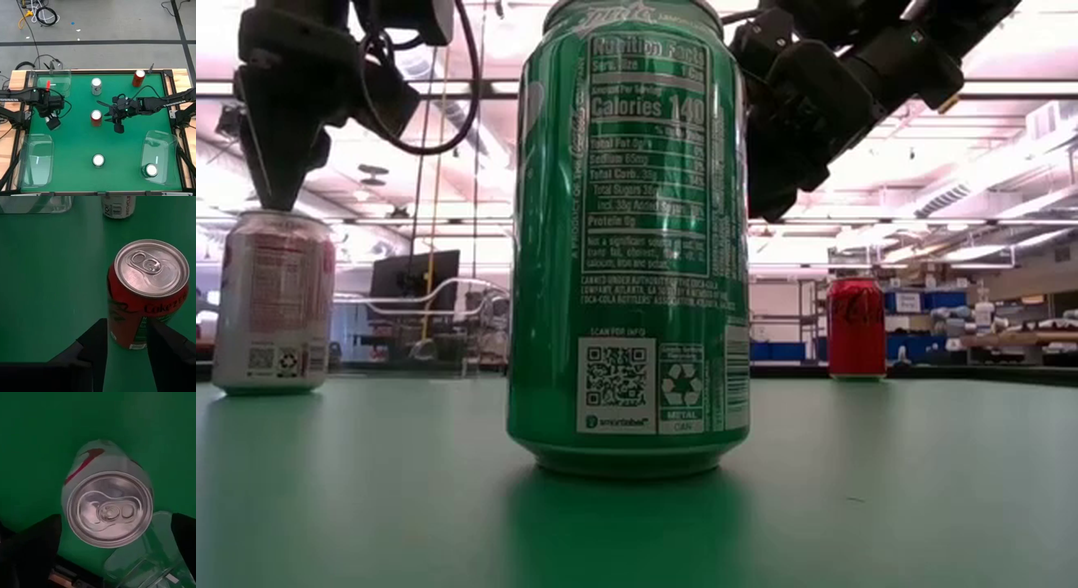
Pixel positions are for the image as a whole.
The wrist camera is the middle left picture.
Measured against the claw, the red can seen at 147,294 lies right.
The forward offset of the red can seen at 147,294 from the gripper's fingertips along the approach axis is 16 millimetres.
